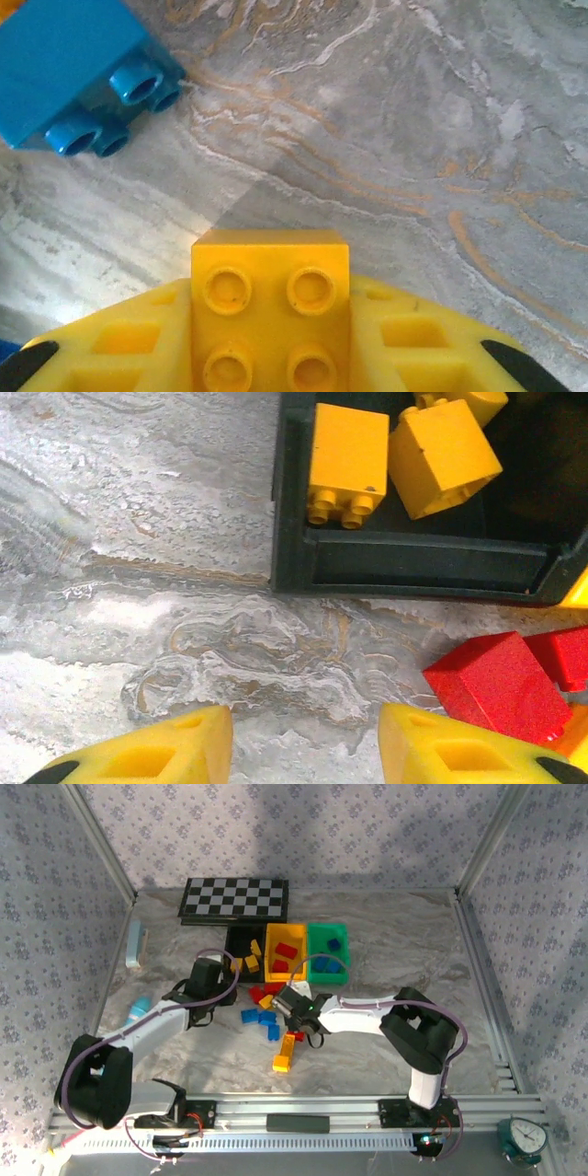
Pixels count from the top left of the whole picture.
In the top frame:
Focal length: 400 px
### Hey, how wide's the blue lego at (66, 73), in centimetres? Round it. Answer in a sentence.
Width-wise, the blue lego at (66, 73) comes in at 3 centimetres.

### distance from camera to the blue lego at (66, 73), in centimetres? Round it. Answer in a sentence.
In this image, the depth of the blue lego at (66, 73) is roughly 7 centimetres.

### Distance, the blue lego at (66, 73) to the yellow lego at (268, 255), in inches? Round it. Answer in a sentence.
The Euclidean distance from the blue lego at (66, 73) to the yellow lego at (268, 255) measures 2 inches.

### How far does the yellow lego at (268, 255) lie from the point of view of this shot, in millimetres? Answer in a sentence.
From where the picture was taken, the yellow lego at (268, 255) is about 75 millimetres away.

